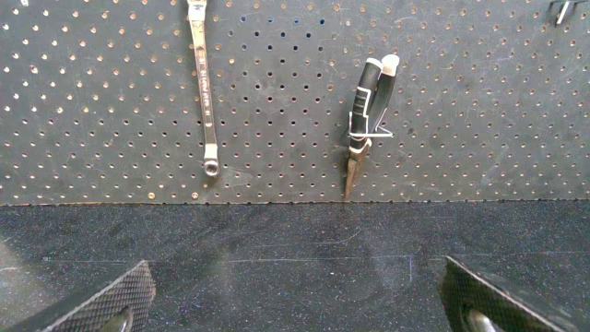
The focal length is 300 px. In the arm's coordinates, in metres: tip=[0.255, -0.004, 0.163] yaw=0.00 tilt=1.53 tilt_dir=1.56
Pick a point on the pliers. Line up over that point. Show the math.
Pliers: at (370, 97)
Spot straight below the gripper: below the picture
Offset right in the picture ~ 0.065 m
Offset up in the picture ~ 0.217 m
Picture right, in the arm's axes = (cos(yaw), sin(yaw)) = (cos(0.00), sin(0.00)) = (1.000, 0.000)
Picture up, in the arm's axes = (-sin(yaw), cos(yaw)) = (0.000, 1.000)
Move = offset right * picture right + offset up * picture up = 0.065 * (1.000, 0.000) + 0.217 * (0.000, 1.000) = (0.065, 0.217) m
New position = tip + move = (0.255, -0.004) + (0.065, 0.217) = (0.320, 0.213) m
Length of the move = sqrt(0.065**2 + 0.217**2) = 0.227 m
Lined up to begin with (within 0.02 m)? 0.227 >= 0.02, so no
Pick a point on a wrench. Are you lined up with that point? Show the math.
Wrench: at (204, 92)
Spot straight below the gripper: below the picture
Offset right in the picture ~ -0.100 m
Offset up in the picture ~ 0.230 m
Picture right, in the arm's axes = (cos(yaw), sin(yaw)) = (cos(0.00), sin(0.00)) = (1.000, 0.000)
Picture up, in the arm's axes = (-sin(yaw), cos(yaw)) = (0.000, 1.000)
Move = offset right * picture right + offset up * picture up = -0.100 * (1.000, 0.000) + 0.230 * (0.000, 1.000) = (-0.100, 0.230) m
New position = tip + move = (0.255, -0.004) + (-0.100, 0.230) = (0.155, 0.226) m
Length of the move = sqrt((-0.100)**2 + 0.230**2) = 0.251 m
Lined up (within 0.02 m)? 0.251 >= 0.02, so no
